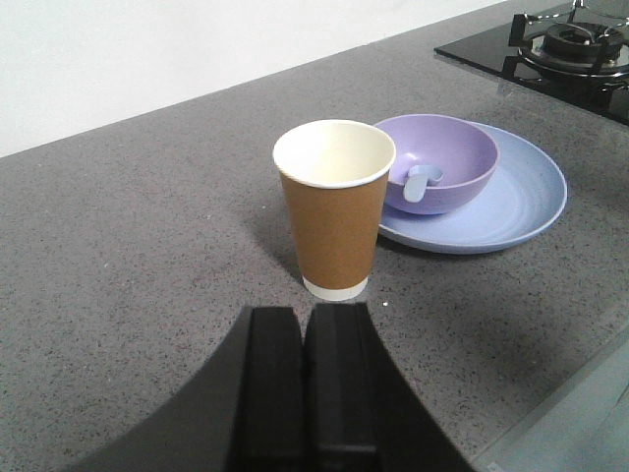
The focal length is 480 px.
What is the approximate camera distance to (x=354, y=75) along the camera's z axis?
2.476ft

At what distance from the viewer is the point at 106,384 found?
1.167ft

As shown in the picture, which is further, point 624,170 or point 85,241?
point 624,170

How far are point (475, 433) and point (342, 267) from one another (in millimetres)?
143

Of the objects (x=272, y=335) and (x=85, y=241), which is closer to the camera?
(x=272, y=335)

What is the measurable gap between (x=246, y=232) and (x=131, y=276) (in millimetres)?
113

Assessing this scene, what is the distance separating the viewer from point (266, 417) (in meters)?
0.080

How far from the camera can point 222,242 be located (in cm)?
47.0

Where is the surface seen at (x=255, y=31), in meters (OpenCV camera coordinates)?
(-0.071, -0.274, 0.726)

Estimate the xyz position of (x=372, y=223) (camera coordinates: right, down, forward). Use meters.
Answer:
(0.052, 0.006, 0.356)

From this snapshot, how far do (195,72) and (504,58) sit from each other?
1.561 ft

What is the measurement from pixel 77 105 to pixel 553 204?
57.3 cm

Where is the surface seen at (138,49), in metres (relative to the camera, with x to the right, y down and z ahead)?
(-0.217, -0.219, 0.645)

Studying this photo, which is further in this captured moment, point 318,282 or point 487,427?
point 318,282

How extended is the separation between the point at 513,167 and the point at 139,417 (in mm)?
429

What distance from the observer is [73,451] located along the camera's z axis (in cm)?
31.8

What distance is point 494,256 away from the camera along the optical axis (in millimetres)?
433

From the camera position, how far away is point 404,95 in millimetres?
691

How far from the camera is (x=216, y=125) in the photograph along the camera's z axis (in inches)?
25.70

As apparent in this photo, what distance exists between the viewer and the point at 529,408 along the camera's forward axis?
328 mm

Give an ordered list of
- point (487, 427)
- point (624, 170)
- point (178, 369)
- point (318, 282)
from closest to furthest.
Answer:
point (487, 427) < point (178, 369) < point (318, 282) < point (624, 170)

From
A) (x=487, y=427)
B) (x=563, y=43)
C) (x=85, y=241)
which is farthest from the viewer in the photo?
(x=563, y=43)

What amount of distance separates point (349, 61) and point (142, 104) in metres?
0.337
